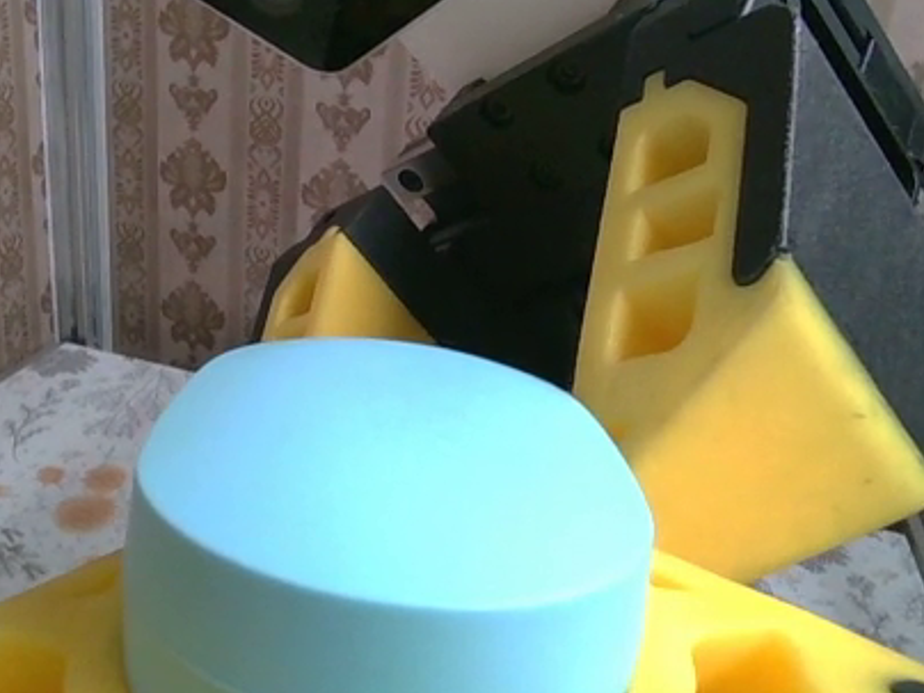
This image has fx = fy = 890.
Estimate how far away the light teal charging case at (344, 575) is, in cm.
5.8
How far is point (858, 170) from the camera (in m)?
0.103
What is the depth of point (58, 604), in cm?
7.3
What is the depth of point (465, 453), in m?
0.064
